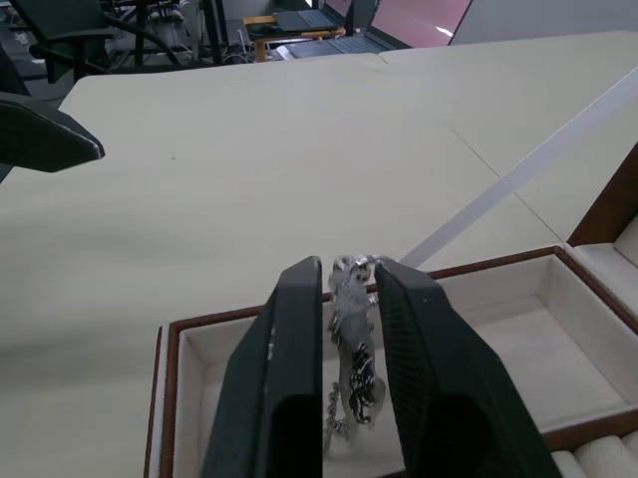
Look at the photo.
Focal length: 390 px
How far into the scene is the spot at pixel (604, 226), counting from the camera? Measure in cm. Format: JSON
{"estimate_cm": 16.0}
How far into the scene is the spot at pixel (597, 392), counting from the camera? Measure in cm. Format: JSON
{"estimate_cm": 14.7}
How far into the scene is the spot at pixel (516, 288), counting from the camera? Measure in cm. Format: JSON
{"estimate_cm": 16.5}
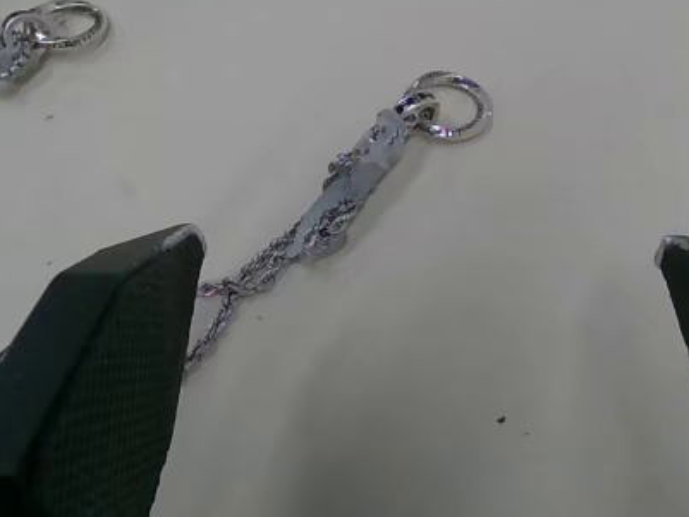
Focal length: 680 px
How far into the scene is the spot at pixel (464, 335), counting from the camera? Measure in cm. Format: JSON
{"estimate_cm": 12.6}
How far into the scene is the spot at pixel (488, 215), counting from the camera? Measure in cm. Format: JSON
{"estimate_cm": 13.8}
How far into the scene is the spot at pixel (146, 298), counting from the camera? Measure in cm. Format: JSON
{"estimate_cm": 8.1}
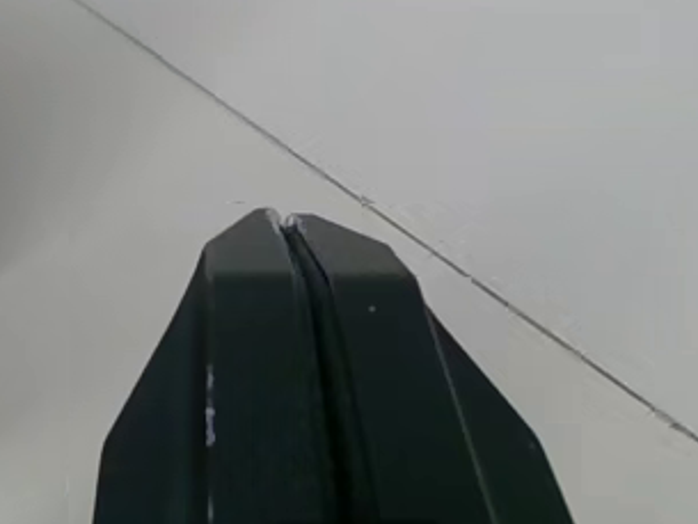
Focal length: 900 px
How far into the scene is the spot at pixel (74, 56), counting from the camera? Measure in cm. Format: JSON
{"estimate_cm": 25.0}
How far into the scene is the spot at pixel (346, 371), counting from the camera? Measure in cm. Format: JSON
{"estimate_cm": 6.8}
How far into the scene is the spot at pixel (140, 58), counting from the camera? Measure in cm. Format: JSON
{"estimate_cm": 25.2}
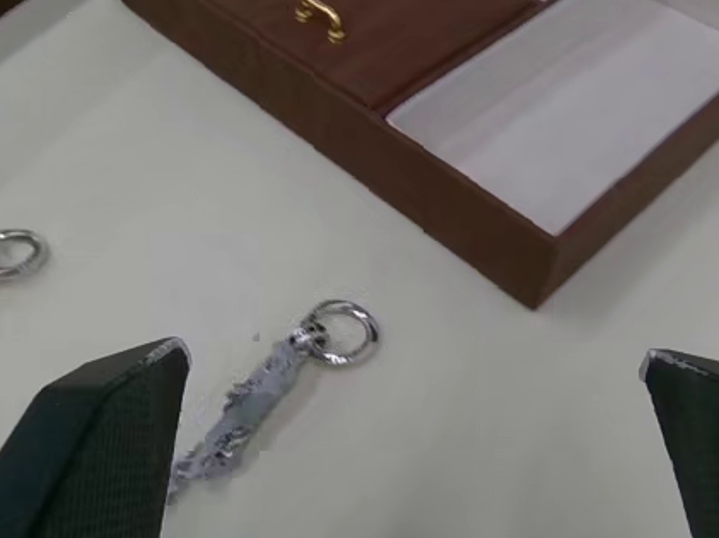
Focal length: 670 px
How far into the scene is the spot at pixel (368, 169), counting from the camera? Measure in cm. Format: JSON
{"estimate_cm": 20.0}
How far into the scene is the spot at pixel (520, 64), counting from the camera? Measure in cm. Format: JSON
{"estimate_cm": 21.9}
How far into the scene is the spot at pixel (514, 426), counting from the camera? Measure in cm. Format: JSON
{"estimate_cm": 15.6}
